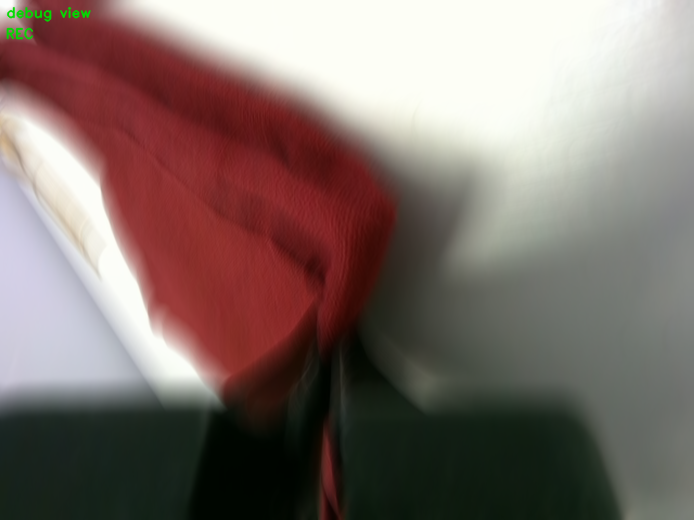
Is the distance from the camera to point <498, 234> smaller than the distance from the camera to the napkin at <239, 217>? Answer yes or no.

Yes.

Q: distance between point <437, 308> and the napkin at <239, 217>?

The distance separating point <437, 308> and the napkin at <239, 217> is roughly 71 millimetres.

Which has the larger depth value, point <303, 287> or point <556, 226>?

Of point <303, 287> and point <556, 226>, the more distant from the viewpoint is point <303, 287>.

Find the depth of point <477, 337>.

The z-distance from the camera to point <477, 337> is 109 millimetres.

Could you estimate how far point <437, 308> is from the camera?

The camera's distance to point <437, 308> comes out to 114 millimetres.

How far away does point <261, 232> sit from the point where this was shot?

From where the picture was taken, point <261, 232> is about 136 millimetres away.

